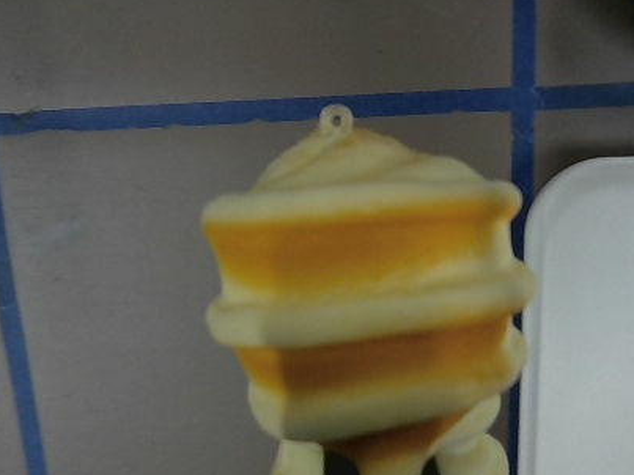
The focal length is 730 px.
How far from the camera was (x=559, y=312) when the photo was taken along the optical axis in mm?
339

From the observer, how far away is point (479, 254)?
0.412ft

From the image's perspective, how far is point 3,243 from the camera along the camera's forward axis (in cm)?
33.6

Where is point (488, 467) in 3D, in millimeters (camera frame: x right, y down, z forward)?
(33, 44, 141)

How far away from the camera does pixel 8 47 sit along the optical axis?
31.2 cm

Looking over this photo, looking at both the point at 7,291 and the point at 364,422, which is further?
the point at 7,291

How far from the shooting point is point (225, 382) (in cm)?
35.4

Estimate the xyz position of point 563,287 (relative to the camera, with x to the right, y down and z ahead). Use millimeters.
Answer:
(113, 23, 336)

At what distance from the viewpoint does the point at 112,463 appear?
1.204 ft

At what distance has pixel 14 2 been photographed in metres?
0.307

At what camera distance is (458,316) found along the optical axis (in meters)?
0.124

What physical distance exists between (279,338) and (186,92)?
0.216m

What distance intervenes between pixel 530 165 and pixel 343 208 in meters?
0.222

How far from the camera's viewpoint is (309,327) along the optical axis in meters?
0.122

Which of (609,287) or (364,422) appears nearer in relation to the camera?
(364,422)

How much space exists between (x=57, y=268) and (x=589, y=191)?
24.3cm

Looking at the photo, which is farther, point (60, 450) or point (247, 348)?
point (60, 450)

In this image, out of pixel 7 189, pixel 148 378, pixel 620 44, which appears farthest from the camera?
pixel 148 378

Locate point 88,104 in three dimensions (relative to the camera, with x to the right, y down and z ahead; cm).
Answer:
(-9.9, -5.8, 31.8)

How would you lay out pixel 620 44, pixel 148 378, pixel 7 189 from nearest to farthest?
pixel 620 44
pixel 7 189
pixel 148 378

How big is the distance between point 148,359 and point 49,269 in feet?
0.204

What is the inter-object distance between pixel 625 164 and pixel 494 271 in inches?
8.66

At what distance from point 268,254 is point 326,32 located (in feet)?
0.672
